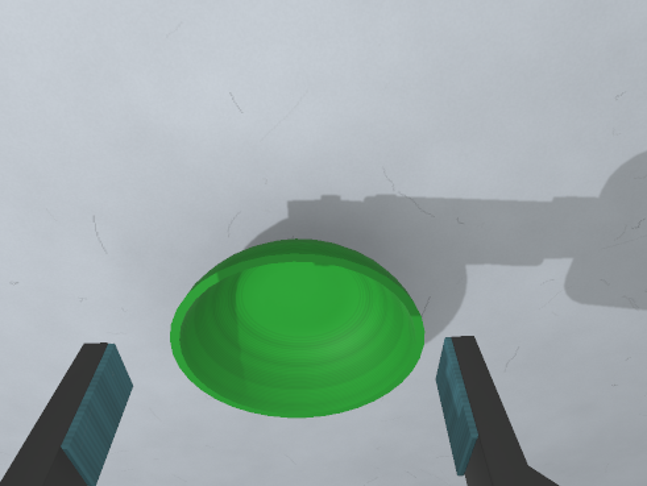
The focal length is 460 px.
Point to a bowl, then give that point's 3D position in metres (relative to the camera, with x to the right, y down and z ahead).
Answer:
(297, 329), at (-0.010, 0.035, 0.187)

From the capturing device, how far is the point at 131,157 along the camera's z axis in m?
0.142

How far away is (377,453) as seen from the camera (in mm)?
259

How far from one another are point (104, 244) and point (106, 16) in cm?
7.6

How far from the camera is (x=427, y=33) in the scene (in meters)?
0.120

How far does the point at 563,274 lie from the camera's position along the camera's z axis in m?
0.176

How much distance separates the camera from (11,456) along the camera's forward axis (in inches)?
9.83

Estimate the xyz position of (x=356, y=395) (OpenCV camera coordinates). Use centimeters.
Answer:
(1.3, 5.9, 17.9)

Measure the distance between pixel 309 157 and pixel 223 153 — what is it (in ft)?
0.085

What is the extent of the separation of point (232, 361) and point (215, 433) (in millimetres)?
84

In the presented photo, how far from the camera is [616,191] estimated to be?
0.499 feet

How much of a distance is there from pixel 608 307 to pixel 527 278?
43 mm

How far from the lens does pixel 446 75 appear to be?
12.7cm

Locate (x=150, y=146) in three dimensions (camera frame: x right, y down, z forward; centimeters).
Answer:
(-5.1, -2.9, 14.0)

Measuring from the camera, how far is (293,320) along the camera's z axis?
18.3 centimetres
